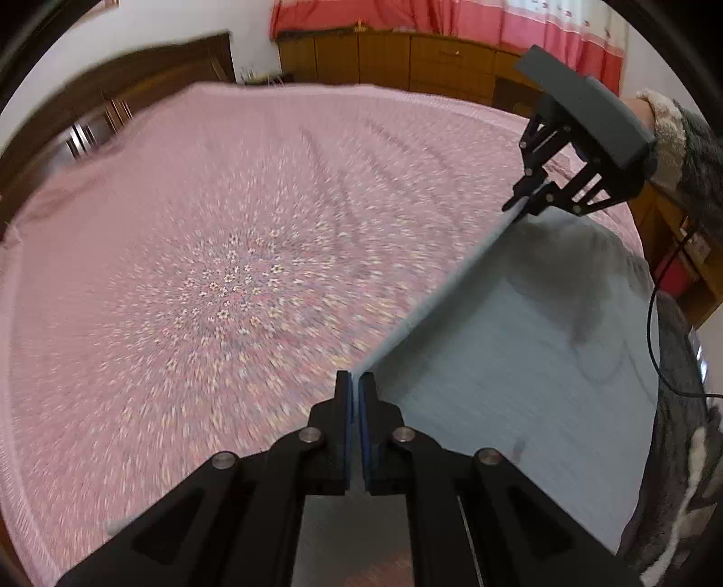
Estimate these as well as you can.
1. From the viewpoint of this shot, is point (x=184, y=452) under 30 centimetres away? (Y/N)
Y
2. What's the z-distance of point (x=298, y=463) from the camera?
6.9 centimetres
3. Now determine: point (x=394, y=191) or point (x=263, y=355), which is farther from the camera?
point (x=394, y=191)
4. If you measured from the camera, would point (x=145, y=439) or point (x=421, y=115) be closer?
point (x=145, y=439)
